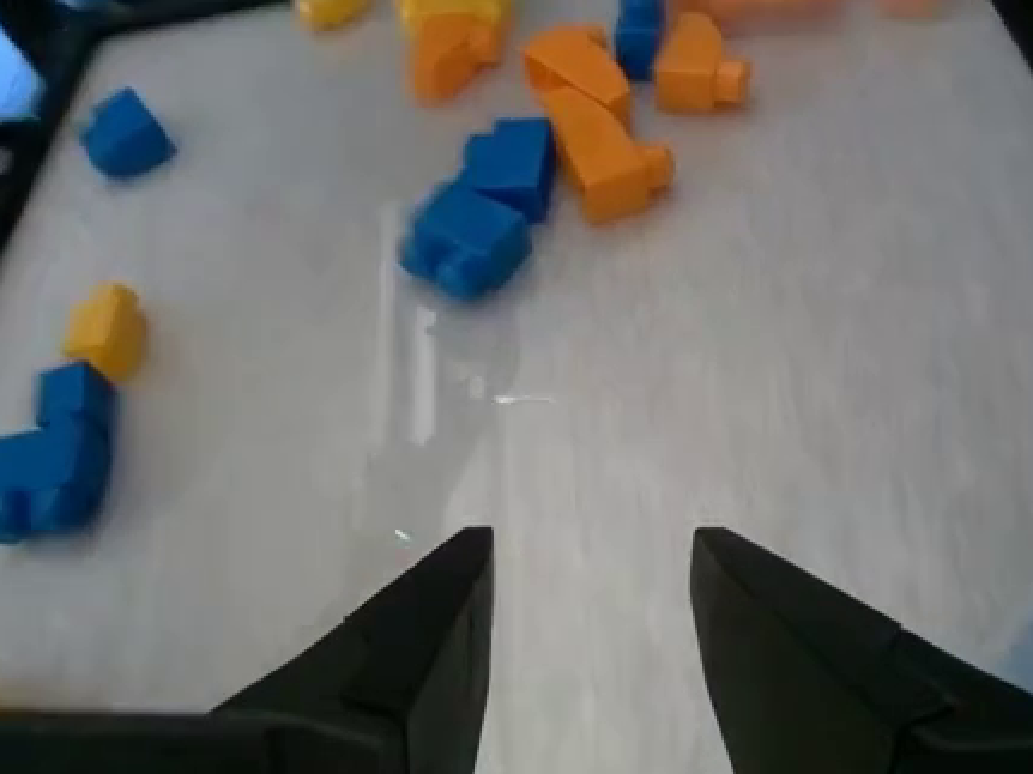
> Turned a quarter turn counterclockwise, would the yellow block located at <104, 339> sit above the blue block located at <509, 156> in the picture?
no
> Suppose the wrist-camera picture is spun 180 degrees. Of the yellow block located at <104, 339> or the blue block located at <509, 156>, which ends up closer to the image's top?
the yellow block
